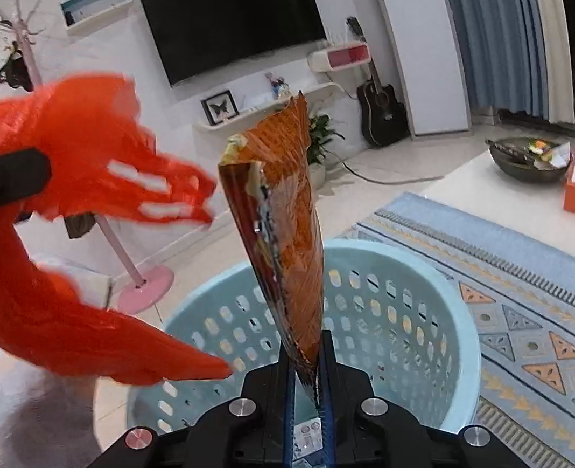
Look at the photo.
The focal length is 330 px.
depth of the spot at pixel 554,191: 0.647 m
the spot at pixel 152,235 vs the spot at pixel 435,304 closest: The spot at pixel 435,304
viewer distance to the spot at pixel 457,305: 0.196 m
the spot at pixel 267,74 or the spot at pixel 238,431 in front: The spot at pixel 238,431
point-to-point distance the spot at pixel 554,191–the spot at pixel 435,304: 0.741 m
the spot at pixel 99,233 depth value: 1.617 m
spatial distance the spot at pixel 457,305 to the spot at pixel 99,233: 1.825 m
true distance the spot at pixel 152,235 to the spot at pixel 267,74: 1.183 m
